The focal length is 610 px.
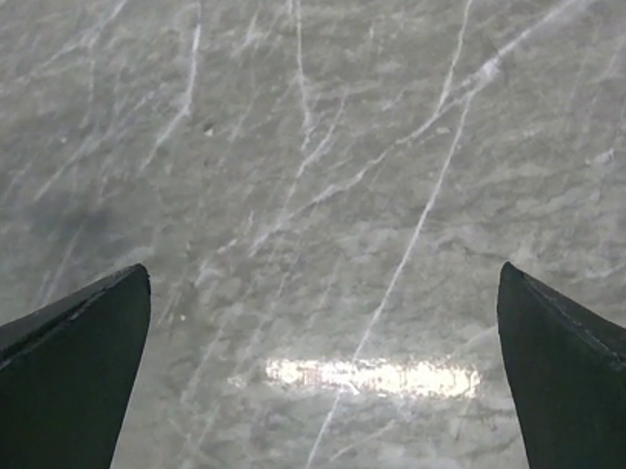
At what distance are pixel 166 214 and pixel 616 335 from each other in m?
0.43

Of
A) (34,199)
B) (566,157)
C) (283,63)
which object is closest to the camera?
(566,157)

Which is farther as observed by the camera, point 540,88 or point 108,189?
point 108,189

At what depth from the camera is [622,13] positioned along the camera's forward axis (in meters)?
0.38

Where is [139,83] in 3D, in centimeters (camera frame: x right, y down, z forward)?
(-16.5, -14.3, 57.4)

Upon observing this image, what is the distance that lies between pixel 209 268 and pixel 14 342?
36.1 cm

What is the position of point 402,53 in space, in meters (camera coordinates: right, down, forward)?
(0.068, -0.138, 0.451)

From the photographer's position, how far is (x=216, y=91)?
0.53m

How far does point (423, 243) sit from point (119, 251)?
259mm

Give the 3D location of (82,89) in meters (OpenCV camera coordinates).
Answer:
(-0.232, -0.146, 0.611)

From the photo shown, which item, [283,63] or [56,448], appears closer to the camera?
[56,448]

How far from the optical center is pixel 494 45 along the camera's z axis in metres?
0.42

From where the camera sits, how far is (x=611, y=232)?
1.111 feet

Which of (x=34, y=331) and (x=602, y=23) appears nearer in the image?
(x=34, y=331)

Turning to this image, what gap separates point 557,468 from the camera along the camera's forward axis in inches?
4.18

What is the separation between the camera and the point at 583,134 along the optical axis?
1.201 feet

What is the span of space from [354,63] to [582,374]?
40.5 cm

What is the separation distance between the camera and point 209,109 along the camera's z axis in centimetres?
52.0

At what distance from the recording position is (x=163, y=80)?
56.1 centimetres

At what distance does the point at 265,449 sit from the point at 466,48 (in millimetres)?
307

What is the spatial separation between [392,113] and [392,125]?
0.42 inches

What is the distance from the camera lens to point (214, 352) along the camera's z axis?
0.43 metres

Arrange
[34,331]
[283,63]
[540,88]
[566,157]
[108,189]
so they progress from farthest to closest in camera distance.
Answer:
[108,189], [283,63], [540,88], [566,157], [34,331]
